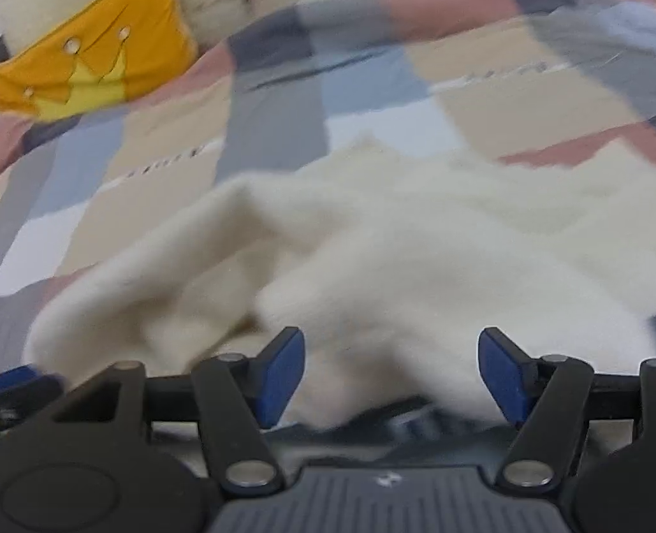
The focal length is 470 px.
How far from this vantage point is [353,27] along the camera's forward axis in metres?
0.828

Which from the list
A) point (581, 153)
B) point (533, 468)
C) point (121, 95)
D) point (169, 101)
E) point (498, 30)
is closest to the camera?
point (533, 468)

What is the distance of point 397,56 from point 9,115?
100.2 centimetres

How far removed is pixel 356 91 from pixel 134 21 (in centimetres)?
69.5

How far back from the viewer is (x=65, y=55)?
103.7 centimetres

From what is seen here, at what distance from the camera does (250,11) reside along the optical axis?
110.4 cm

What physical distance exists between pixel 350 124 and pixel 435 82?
170 mm

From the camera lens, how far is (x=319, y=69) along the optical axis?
0.826 m

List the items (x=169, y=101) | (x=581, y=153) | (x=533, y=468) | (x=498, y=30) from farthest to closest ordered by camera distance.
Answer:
1. (x=169, y=101)
2. (x=498, y=30)
3. (x=581, y=153)
4. (x=533, y=468)

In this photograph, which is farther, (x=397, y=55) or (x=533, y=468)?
(x=397, y=55)

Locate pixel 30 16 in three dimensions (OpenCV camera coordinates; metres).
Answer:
(-0.939, -0.710, 1.075)

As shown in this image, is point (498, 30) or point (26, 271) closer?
point (26, 271)

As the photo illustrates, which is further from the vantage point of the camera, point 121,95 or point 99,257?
point 121,95

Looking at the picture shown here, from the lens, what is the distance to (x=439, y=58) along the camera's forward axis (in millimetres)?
756

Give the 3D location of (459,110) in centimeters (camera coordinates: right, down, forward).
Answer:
(18.2, -21.8, 61.7)

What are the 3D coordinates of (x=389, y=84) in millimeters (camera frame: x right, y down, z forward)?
(97, -297, 727)

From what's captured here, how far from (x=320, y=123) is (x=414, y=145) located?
16.6 centimetres

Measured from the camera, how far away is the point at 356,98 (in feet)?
2.330

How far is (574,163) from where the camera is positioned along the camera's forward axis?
18.31 inches

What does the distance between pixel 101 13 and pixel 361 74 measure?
768 mm

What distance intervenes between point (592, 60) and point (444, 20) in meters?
0.307

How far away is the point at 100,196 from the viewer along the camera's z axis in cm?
72.2

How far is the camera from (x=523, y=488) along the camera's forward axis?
0.173ft
